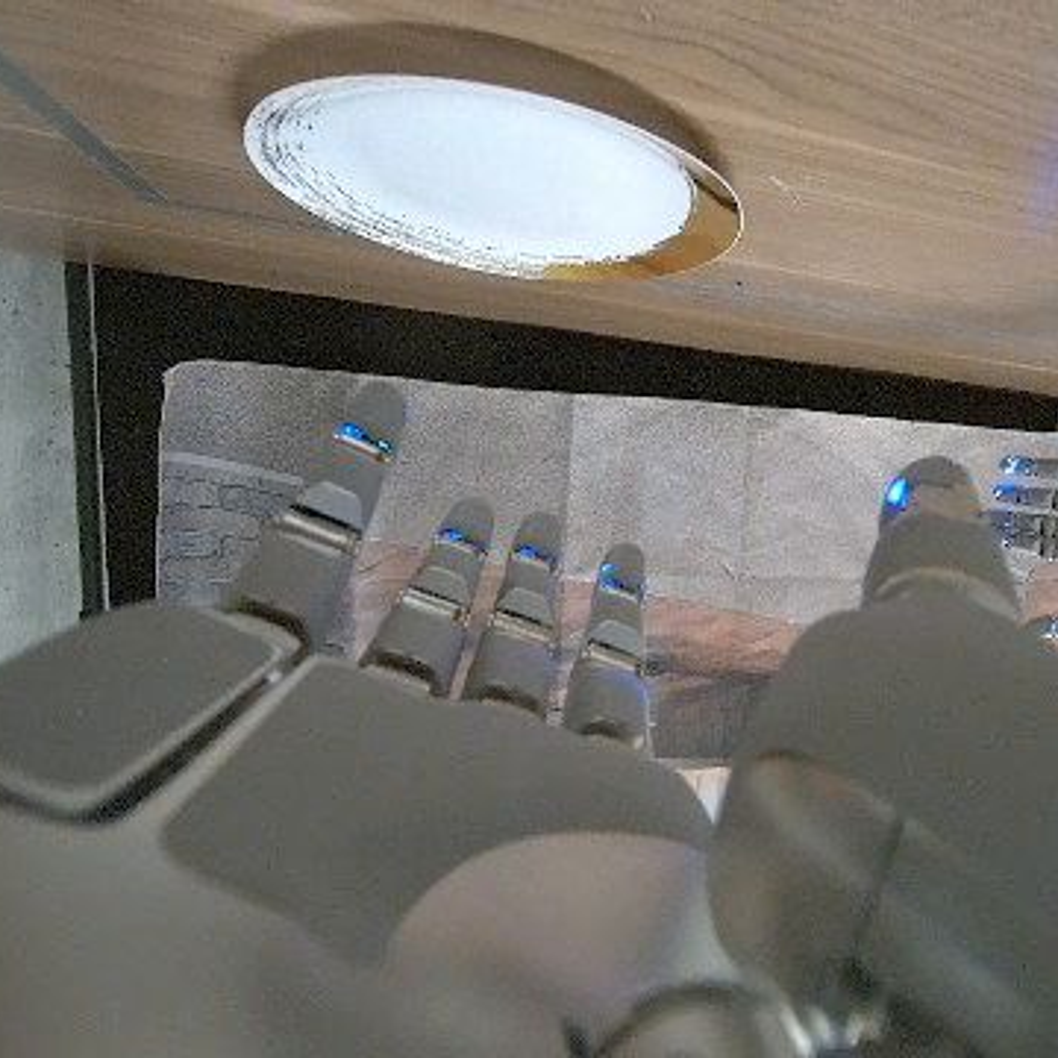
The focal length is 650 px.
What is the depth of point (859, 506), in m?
0.846
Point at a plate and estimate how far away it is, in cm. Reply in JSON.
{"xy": [486, 171], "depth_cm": 35.2}
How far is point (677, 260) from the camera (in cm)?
42.5
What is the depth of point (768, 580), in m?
0.826
